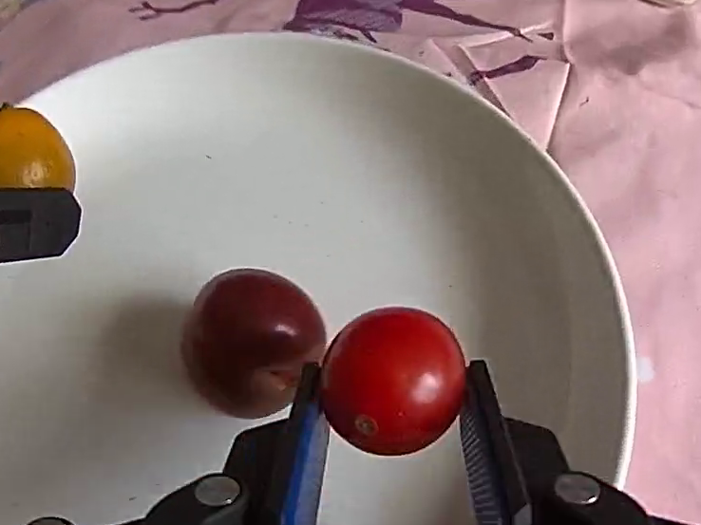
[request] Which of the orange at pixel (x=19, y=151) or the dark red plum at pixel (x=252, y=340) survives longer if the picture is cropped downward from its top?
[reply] The dark red plum.
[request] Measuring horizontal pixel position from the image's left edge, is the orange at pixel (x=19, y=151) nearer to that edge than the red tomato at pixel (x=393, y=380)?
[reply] Yes.
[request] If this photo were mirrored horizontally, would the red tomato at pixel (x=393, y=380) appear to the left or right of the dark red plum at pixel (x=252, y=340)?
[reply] Left.
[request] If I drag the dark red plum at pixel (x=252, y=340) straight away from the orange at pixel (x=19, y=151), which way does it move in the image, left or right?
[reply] Right.
